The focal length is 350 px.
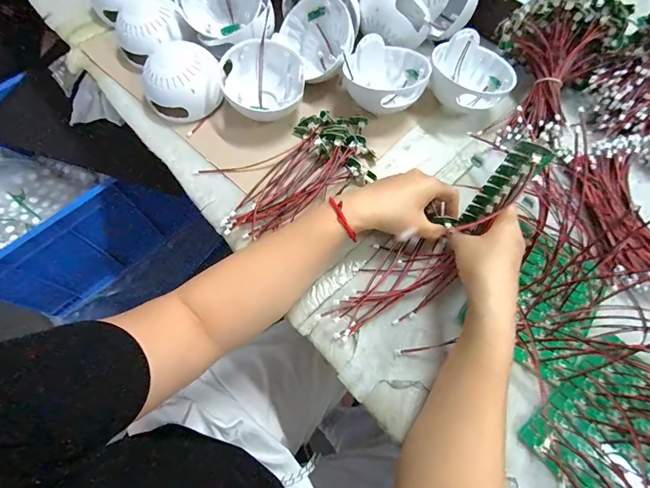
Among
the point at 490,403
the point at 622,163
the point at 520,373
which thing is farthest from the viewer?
the point at 622,163

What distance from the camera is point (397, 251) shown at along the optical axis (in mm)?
422

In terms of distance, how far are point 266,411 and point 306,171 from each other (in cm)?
36.0

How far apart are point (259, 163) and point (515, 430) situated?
1.416 feet

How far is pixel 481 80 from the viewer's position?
1.716 feet

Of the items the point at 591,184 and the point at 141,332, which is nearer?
the point at 141,332

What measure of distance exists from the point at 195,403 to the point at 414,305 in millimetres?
353

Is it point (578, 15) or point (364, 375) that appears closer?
point (364, 375)

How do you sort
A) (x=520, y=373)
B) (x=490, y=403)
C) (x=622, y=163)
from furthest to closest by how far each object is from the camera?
(x=622, y=163) → (x=520, y=373) → (x=490, y=403)

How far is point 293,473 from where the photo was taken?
0.516m

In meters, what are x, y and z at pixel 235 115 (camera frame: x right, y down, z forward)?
(-0.127, -0.183, 0.506)

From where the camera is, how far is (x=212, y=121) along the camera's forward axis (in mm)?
499

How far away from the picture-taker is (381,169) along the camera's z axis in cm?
47.9

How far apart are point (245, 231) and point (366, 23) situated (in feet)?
1.130

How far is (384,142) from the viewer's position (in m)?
0.497

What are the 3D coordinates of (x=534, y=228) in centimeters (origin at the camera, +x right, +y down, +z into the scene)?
(24.0, -1.8, 40.6)

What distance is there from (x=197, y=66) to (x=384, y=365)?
43.8cm

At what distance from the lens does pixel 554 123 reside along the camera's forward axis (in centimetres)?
46.8

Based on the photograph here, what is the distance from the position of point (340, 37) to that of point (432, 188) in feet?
0.928

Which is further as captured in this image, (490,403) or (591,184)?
(591,184)

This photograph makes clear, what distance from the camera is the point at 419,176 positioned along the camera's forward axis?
402mm

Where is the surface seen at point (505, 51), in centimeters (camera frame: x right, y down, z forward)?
(28.1, -29.9, 55.2)

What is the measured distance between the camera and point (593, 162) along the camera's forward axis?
0.470 metres
